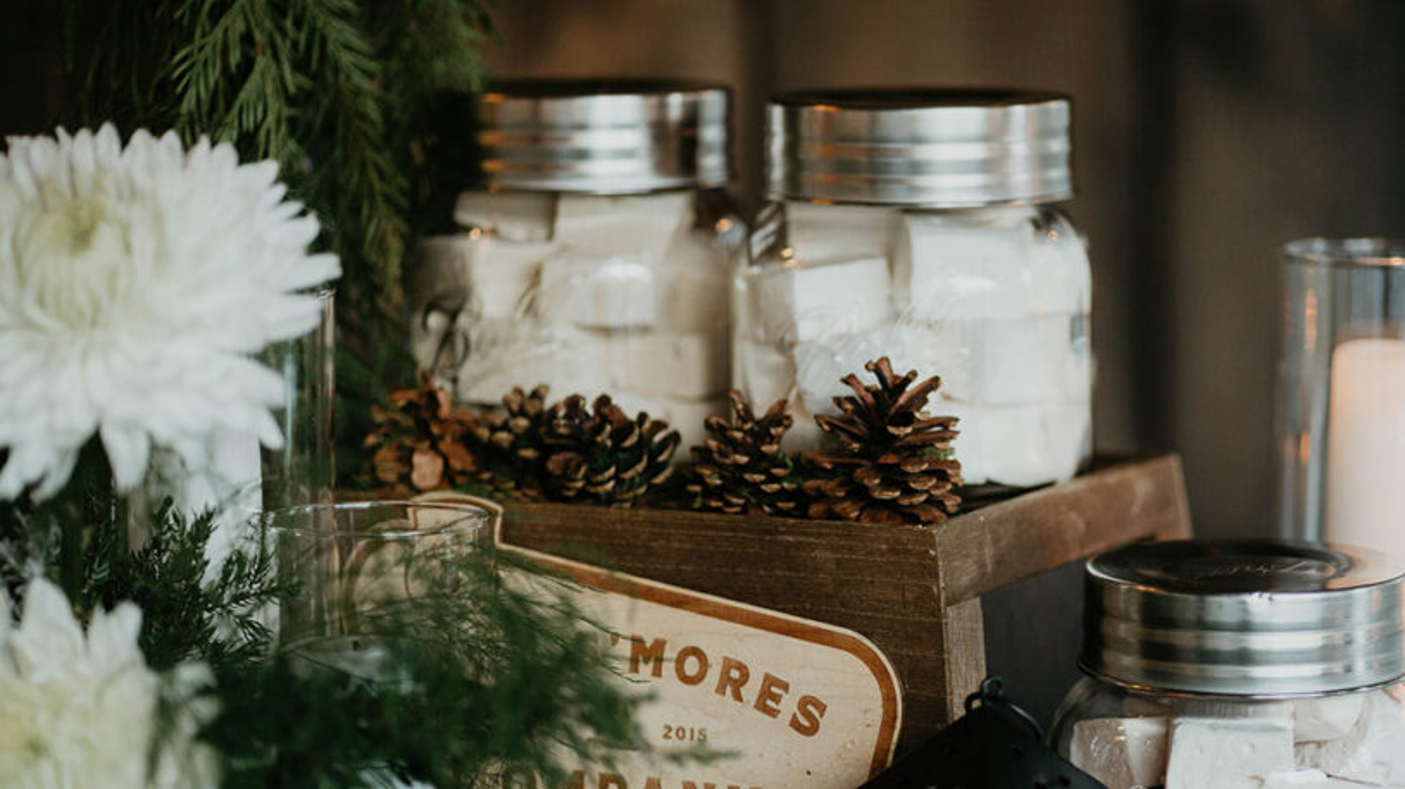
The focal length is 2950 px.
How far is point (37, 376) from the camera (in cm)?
94.8
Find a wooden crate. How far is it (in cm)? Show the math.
Pixel: (880, 565)
Edge pixels: (509, 540), (1186, 534)
Apparent size = √((1186 - 509)² + (540 - 534)²) = 677 px
True size ≈ 26.6 cm
Depth = focal length · true size / apparent size = 2950 · 26.6 / 677 = 115.9 cm
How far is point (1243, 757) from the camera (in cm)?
104.1
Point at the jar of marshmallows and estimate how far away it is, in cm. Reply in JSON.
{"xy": [1261, 764], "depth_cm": 104.2}
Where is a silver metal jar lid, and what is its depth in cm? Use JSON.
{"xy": [1247, 619], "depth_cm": 103.8}
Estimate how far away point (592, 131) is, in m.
1.249
